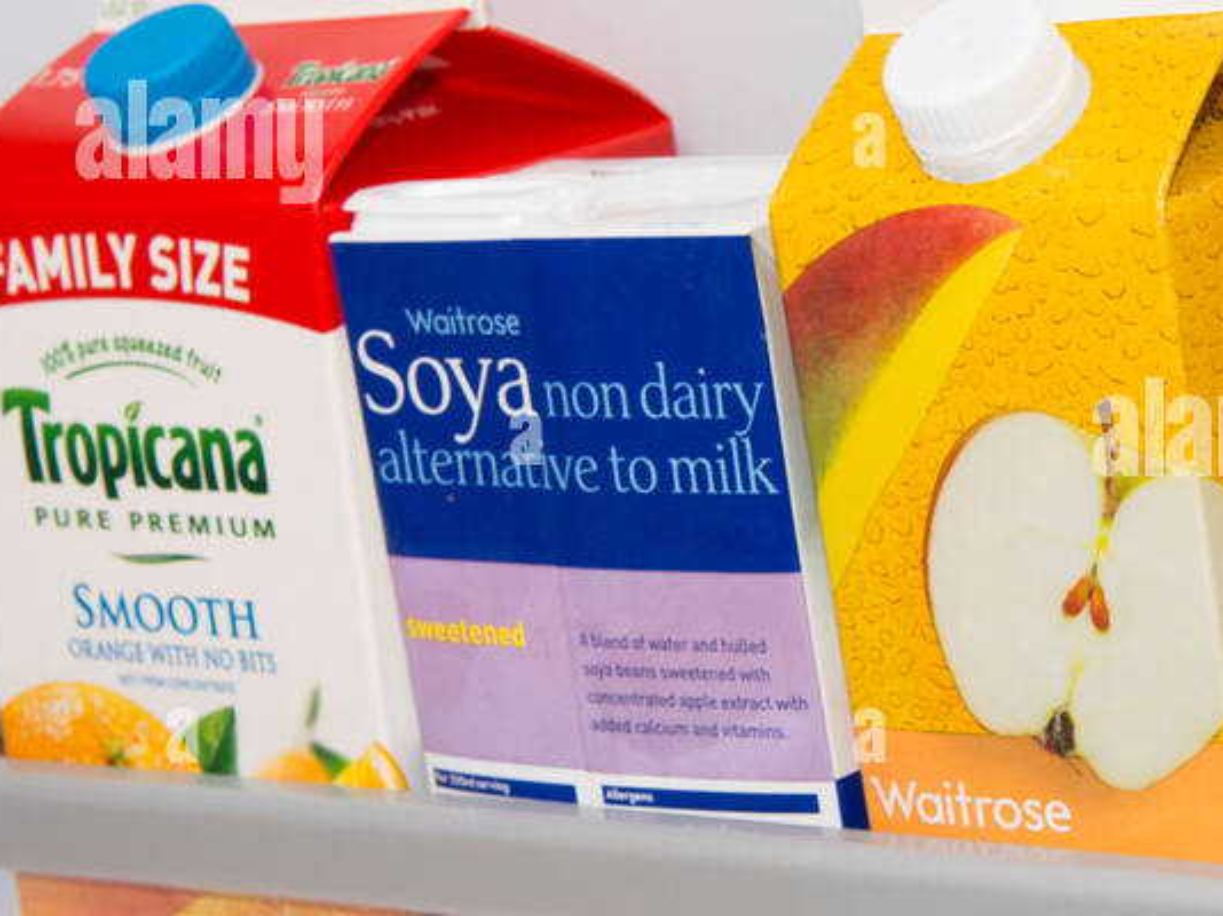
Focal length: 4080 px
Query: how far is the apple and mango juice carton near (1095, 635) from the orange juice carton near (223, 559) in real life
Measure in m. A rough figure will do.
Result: ~0.18 metres
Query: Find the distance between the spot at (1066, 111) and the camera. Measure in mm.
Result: Depth: 646 millimetres.
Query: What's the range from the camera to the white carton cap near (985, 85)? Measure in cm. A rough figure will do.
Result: About 64 centimetres.
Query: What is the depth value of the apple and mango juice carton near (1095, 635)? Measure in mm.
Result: Roughly 646 millimetres from the viewpoint.
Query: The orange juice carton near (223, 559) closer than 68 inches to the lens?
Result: Yes.
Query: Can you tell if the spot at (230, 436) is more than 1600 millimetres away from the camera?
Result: No.
